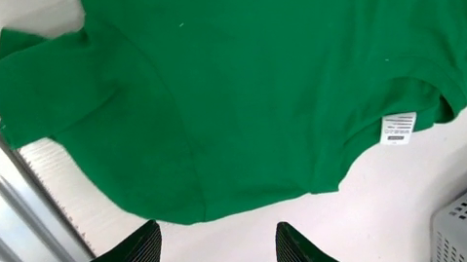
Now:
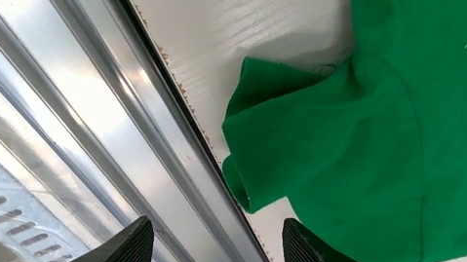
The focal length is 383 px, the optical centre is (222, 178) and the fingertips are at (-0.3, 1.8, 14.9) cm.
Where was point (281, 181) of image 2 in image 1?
[38, 118]
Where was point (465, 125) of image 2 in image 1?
[205, 88]
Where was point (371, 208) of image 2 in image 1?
[150, 165]
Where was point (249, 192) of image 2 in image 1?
[4, 121]
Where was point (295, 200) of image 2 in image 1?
[76, 155]
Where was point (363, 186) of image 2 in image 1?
[135, 143]
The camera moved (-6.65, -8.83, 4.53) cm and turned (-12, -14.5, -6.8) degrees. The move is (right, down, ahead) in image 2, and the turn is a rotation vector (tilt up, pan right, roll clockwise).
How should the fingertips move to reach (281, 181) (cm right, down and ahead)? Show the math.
In image 1: (38, 118)
Lens distortion: small
Corrected for the turn = (38, 118) rotated by (12, 14.5, 6.8) degrees = (152, 24)
Shift in y = 24 - 181 = -157 px
Pixels from centre = 24 - 178 = -154 px
Depth = (focal length * move down - pixels from centre * move ahead) / shift = (383 * (-8.83) - (-154) * 4.53) / (-157) = (-3381.89 - (-697.62)) / (-157) = -2684.27 / (-157) = 17.1 cm
Right of the camera = (x - centre x) * depth / focal length = (281 - 222) * 17.1 / 383 = 2.6 cm
Down from the camera = (y - centre y) * depth / focal length = (181 - 178) * 17.1 / 383 = 0.1 cm
Offset = (right, down, depth) - fingertips = (2.6, 0.1, 17.1) - (-0.3, 1.8, 14.9) = (2.9, -1.7, 2.2) cm
Between the fingers? no
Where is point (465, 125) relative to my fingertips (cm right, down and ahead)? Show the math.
In image 1: (205, 88)
Lens distortion: small
Corrected for the turn = (205, 88) rotated by (12, 14.5, 6.8) degrees = (323, -2)
Shift in x = 323 - 465 = -142 px
Pixels from centre = 323 - 222 = 101 px
Depth = (focal length * move right - pixels from centre * move ahead) / shift = (383 * (-6.65) - 101 * 4.53) / (-142) = (-2546.95 - 457.53) / (-142) = -3004.48 / (-142) = 21.2 cm
Right of the camera ≈ 13.6 cm
Down from the camera ≈ -3.0 cm
Offset = (right, down, depth) - fingertips = (13.6, -3.0, 21.2) - (-0.3, 1.8, 14.9) = (13.9, -4.8, 6.3) cm
Between the fingers? no
